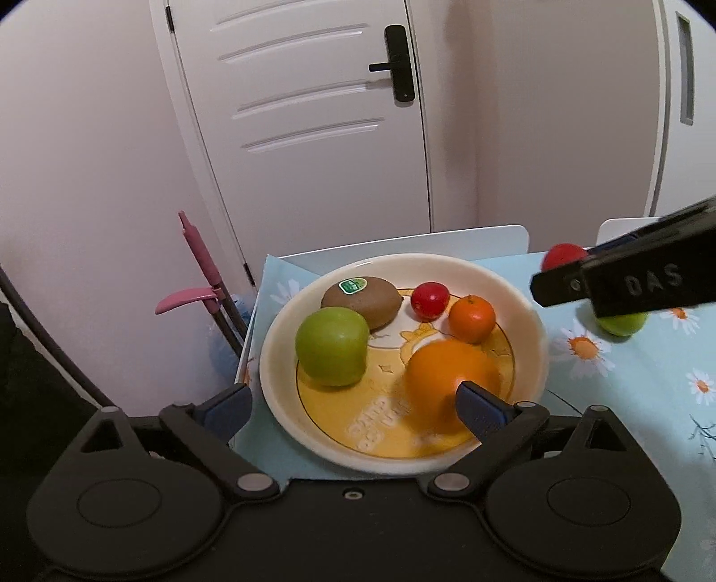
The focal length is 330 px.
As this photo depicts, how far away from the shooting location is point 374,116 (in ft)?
3.21

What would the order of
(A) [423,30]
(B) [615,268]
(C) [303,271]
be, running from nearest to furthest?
(B) [615,268], (C) [303,271], (A) [423,30]

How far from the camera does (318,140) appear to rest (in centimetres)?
102.5

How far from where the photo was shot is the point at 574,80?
422 mm

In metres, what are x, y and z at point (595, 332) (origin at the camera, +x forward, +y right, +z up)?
(0.234, 0.209, -0.020)

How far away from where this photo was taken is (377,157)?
1.07 meters

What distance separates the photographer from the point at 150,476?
0.06m

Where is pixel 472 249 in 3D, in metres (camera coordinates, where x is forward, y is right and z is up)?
(0.322, 0.120, 0.061)

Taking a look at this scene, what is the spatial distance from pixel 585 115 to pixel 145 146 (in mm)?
1086

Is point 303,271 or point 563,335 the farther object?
point 303,271

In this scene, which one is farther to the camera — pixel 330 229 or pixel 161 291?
pixel 330 229

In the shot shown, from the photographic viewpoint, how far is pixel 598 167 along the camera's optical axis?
1.499ft

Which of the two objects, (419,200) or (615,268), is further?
(419,200)

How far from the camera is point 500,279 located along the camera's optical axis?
25.2 cm

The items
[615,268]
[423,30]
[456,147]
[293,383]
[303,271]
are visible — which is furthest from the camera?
[456,147]

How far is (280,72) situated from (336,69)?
18.1 cm

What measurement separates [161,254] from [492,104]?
1079 millimetres

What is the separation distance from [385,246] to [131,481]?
0.29m

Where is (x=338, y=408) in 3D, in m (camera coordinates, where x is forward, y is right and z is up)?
(0.220, -0.011, -0.067)

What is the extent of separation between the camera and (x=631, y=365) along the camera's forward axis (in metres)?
0.20

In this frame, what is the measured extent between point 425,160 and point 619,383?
1068 mm

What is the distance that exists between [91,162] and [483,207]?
123.8 centimetres

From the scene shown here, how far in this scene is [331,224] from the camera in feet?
4.05
